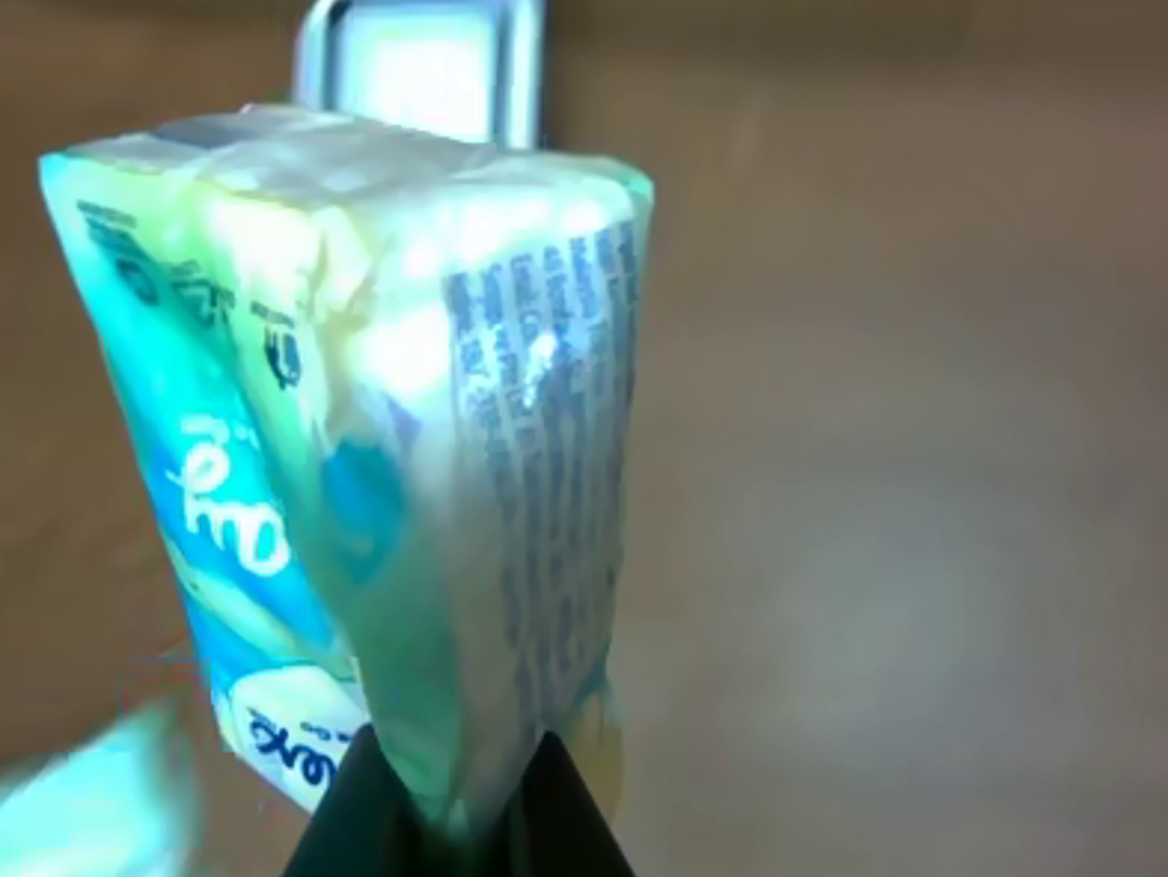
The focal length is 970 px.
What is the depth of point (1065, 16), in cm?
37.0
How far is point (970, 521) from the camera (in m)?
0.34
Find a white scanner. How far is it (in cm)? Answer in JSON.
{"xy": [423, 31], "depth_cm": 34.7}
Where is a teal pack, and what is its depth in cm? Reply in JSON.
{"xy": [393, 432], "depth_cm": 6.7}
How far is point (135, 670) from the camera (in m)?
0.40
